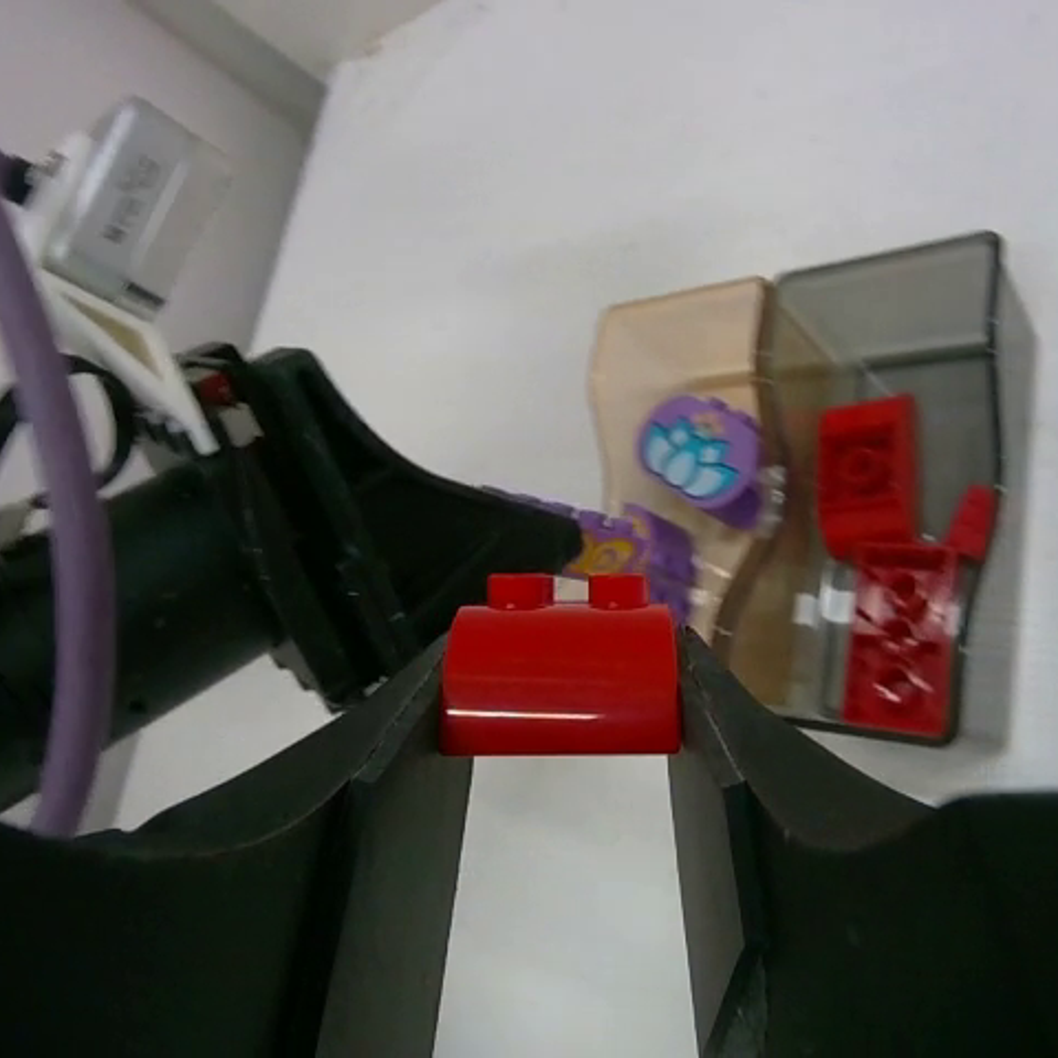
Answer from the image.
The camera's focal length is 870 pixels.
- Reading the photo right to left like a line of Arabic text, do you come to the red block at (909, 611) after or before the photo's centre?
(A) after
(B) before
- (B) before
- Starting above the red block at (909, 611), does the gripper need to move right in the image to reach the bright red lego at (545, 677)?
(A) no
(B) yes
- (A) no
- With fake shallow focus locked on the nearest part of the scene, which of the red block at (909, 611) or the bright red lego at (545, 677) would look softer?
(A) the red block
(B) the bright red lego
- (A) the red block
